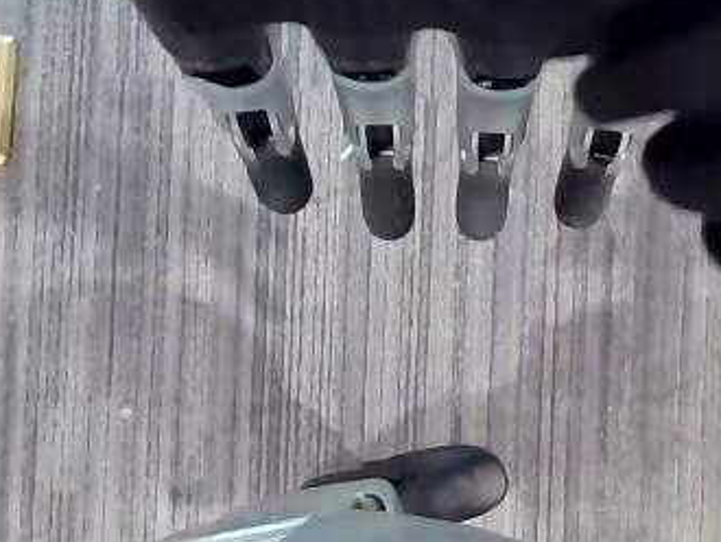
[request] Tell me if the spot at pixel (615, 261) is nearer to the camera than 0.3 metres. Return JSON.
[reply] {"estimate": false}
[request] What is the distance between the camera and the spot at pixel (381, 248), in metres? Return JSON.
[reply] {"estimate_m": 0.557}
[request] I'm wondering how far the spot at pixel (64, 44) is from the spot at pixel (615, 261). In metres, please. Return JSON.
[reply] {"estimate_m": 0.466}
